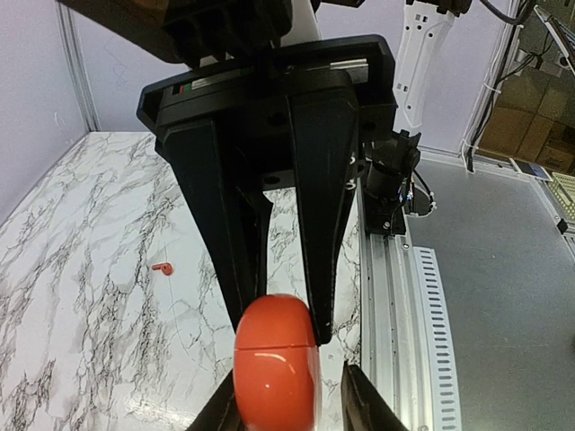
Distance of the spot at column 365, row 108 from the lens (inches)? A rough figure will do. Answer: 4 inches
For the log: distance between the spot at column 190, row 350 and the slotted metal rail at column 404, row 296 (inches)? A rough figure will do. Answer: 11 inches
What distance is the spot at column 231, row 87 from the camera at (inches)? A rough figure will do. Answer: 4 inches
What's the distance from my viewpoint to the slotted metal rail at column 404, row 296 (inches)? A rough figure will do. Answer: 15 inches
